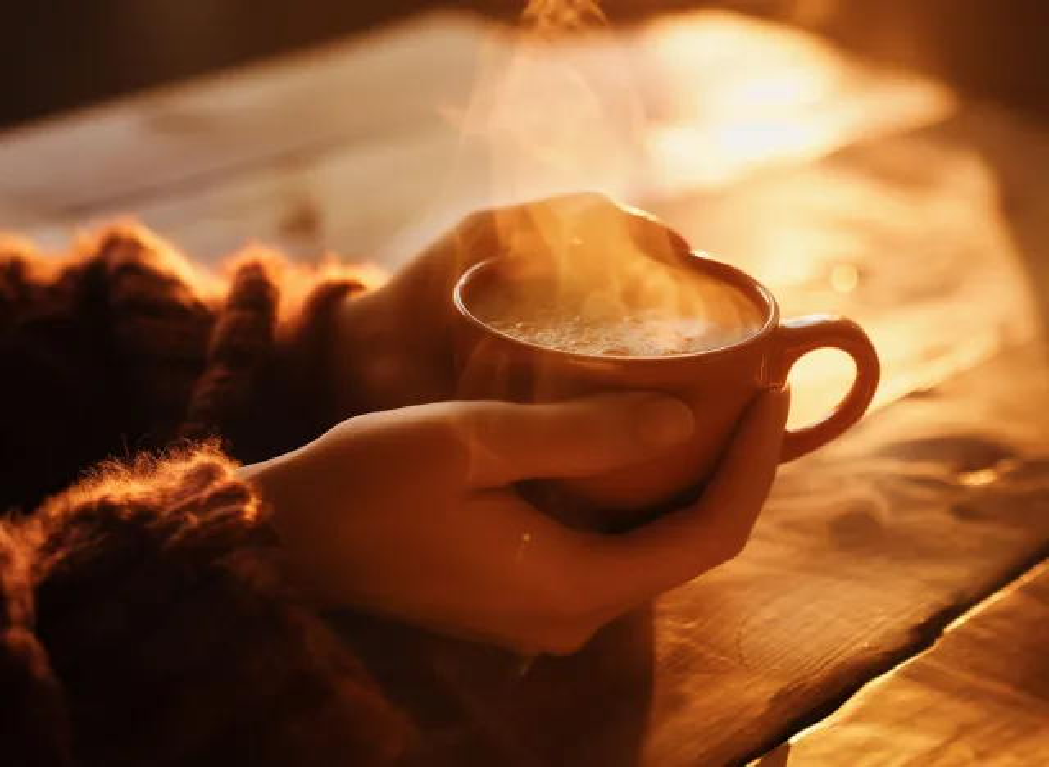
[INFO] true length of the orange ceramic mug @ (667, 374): 118 mm
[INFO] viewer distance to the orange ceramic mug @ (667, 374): 483 mm
